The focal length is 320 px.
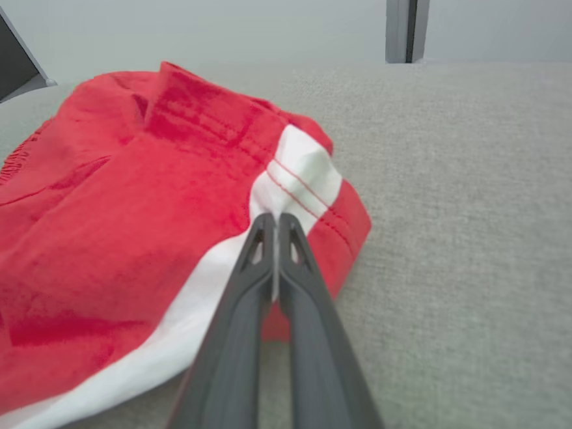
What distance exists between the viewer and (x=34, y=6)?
2.459 feet

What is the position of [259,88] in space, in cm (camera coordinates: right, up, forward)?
(-2.4, 11.9, 29.6)

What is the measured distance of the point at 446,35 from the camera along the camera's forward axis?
0.505 metres

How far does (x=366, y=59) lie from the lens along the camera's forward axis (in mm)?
570

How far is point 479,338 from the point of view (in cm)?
11.5

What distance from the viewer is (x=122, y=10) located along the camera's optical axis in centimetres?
67.2

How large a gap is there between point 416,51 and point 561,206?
0.489 meters

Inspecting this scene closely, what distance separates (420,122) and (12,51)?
99.18 inches

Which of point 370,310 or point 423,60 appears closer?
point 370,310

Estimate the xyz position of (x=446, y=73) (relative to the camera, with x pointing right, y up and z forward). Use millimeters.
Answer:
(135, 119, 264)

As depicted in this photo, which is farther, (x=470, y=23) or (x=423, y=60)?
(x=423, y=60)

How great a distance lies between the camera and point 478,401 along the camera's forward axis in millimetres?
103

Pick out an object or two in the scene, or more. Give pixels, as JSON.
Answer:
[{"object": "garment", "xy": [92, 235]}]

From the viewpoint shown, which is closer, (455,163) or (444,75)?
(455,163)

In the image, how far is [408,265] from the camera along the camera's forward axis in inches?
5.46

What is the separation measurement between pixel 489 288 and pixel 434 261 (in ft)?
0.073

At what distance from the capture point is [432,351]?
0.115 metres

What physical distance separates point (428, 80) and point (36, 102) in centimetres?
46.5
